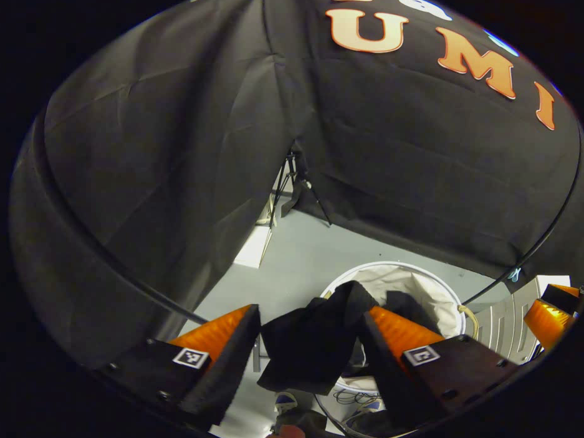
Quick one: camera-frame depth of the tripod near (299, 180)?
1034 mm
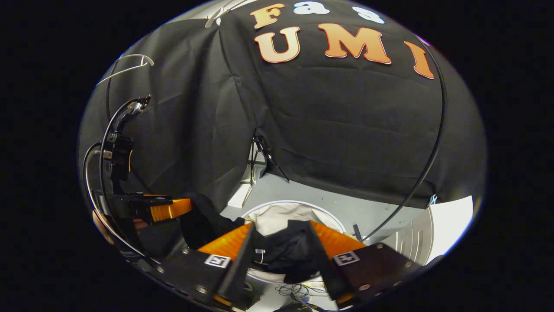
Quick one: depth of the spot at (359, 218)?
758 mm
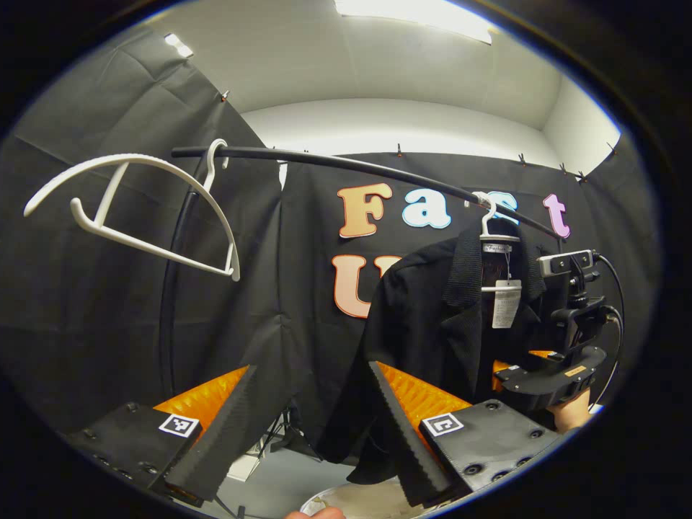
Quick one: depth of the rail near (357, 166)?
323 mm
